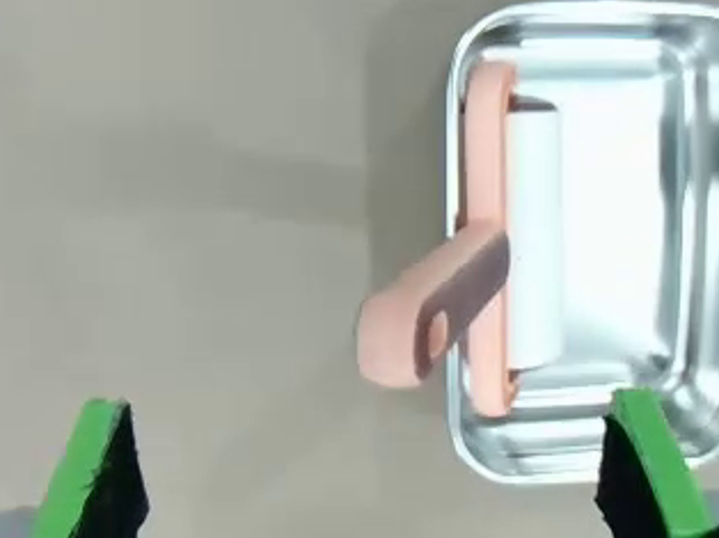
Give an estimate of the distance between the point at (x=147, y=406) and the pan at pixel (x=704, y=241).
Answer: ~25.8 centimetres
Estimate the distance between the camera and the pan at pixel (x=704, y=241).
Answer: ~34.5 centimetres
Of the point at (x=147, y=406) and the point at (x=440, y=342), which sits deeper in the scene?
Answer: the point at (x=147, y=406)
Can you tell me which is farther away, the point at (x=326, y=481) or the point at (x=95, y=8)?
Answer: the point at (x=326, y=481)
